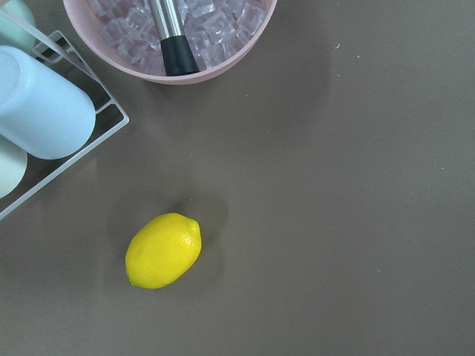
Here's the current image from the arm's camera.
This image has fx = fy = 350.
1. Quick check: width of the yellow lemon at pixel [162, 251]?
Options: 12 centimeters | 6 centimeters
6 centimeters
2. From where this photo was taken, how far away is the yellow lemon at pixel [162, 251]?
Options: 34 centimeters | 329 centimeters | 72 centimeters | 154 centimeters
34 centimeters
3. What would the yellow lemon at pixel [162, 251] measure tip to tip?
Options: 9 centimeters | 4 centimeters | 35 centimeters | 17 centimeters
9 centimeters
